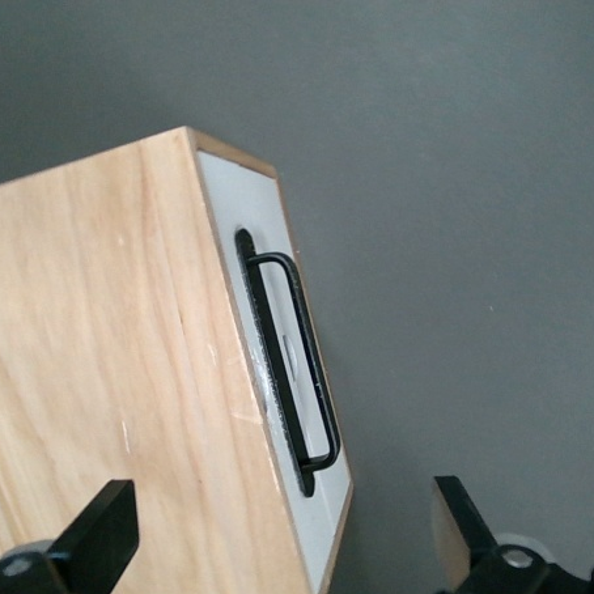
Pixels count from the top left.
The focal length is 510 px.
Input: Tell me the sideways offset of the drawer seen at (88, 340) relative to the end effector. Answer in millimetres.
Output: 145mm left
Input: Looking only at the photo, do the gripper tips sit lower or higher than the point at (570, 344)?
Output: lower
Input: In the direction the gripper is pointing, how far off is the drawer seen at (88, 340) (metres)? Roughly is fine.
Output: 0.18m
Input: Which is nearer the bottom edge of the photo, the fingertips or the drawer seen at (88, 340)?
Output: the fingertips
